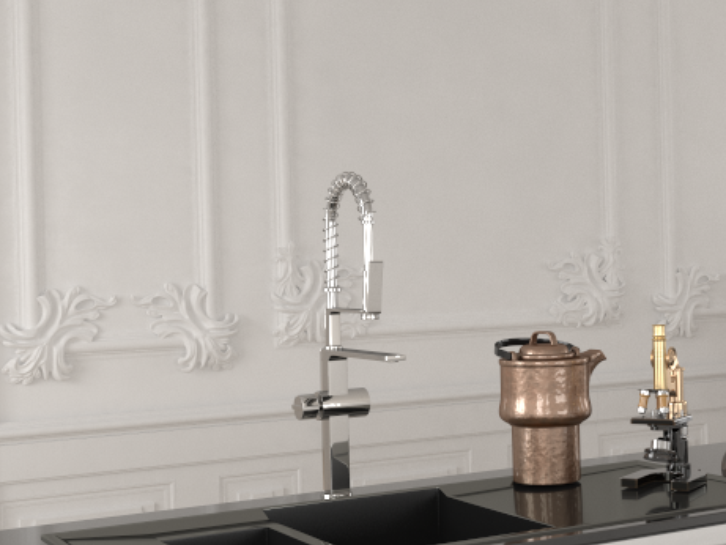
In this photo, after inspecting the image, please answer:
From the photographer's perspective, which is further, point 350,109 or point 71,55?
point 350,109

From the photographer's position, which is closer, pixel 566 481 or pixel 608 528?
pixel 608 528

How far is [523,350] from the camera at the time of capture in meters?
2.58

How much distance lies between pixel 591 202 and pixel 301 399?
3324 mm

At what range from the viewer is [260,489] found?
16.4 ft

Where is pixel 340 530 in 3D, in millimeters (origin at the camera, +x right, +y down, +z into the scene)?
(-36, 452, 2479)

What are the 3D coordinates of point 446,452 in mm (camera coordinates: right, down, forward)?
(321, 687, 5321)

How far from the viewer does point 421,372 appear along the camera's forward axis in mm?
5283

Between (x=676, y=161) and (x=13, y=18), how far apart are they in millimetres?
2725

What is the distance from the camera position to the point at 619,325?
5668 millimetres

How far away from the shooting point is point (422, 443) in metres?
5.27

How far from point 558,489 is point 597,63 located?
3.40 metres

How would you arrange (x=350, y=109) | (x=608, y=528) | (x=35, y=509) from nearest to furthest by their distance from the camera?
(x=608, y=528)
(x=35, y=509)
(x=350, y=109)

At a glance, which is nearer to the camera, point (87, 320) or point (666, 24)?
point (87, 320)

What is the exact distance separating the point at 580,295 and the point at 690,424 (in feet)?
2.63

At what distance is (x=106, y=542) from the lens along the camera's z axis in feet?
7.32

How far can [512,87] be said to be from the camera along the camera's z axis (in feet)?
17.9

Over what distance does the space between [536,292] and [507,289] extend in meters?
0.13

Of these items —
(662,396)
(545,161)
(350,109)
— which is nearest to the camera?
(662,396)

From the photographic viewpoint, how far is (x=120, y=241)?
4.80 metres

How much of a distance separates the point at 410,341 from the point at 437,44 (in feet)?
3.72

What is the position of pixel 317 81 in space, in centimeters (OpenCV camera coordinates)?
(-16, -69, 510)

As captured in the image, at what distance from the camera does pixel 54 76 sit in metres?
4.71
